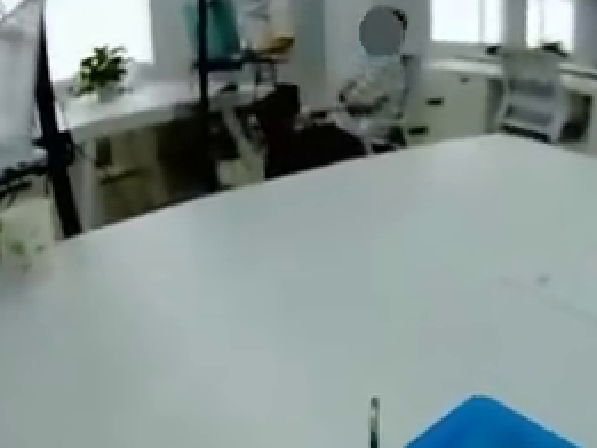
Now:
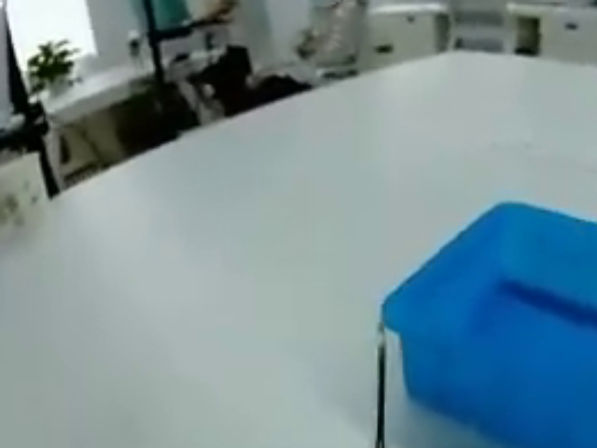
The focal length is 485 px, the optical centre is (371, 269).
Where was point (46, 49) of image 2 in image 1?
[101, 52]
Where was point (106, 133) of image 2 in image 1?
[147, 149]
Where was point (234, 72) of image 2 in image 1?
[282, 107]
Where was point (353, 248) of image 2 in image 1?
[334, 389]
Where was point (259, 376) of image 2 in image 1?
out of view
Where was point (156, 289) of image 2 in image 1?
[139, 391]
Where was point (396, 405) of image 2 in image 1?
out of view
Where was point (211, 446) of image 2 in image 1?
out of view
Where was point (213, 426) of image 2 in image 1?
out of view
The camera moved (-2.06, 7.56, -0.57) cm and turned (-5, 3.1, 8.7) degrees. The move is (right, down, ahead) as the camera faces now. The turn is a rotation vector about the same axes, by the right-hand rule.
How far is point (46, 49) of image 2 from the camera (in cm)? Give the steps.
Same point in image 1: (101, 52)
Lens distortion: too large to triangulate
Estimated depth ≈ 219.9 cm
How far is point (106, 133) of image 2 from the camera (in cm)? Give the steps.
Same point in image 1: (147, 149)
Lens distortion: too large to triangulate
Estimated depth ≈ 255.2 cm
